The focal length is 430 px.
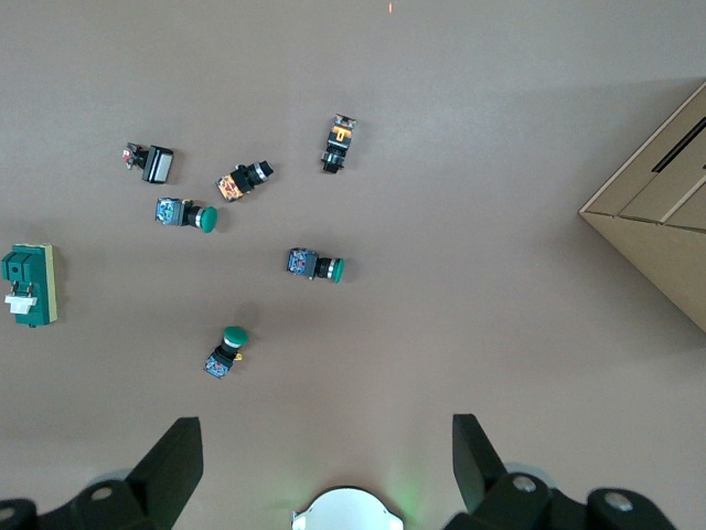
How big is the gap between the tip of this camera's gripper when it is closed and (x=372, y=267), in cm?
48.2

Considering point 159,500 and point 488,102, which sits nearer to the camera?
point 159,500

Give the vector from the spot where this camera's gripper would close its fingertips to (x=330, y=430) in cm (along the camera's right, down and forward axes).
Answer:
(-3.1, 20.8, 53.5)

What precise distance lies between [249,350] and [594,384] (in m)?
0.548

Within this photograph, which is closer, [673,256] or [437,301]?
[673,256]

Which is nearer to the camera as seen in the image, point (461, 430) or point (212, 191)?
point (461, 430)

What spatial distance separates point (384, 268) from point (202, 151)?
0.313 metres

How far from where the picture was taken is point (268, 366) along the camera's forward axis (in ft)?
2.223

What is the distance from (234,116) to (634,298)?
2.135ft

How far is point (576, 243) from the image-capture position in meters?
0.627

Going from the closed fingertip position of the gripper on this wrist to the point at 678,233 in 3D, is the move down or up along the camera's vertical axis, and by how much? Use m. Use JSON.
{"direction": "up", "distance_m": 0.093}

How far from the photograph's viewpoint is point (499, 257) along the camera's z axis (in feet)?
2.079

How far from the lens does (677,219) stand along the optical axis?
429mm

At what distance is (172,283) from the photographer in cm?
65.2

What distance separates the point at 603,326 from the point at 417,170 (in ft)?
1.230

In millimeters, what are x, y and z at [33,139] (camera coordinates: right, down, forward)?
(-465, -184, 611)

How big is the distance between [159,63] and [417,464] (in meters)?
0.727

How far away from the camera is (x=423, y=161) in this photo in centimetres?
60.7

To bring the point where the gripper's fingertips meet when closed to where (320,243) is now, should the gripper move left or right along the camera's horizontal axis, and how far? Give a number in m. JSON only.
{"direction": "left", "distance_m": 0.041}

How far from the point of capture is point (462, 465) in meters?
0.136

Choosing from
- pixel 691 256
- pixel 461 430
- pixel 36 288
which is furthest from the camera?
pixel 36 288

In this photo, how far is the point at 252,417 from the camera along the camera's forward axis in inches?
27.48

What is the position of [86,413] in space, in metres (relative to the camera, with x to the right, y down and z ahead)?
(-0.448, 0.244, 0.703)

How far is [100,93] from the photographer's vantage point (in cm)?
59.6

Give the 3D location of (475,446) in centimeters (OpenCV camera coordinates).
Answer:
(3.5, 5.3, 12.4)

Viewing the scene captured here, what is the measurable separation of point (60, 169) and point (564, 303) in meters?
0.776

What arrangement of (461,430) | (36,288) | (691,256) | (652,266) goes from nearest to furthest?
(461,430)
(691,256)
(652,266)
(36,288)
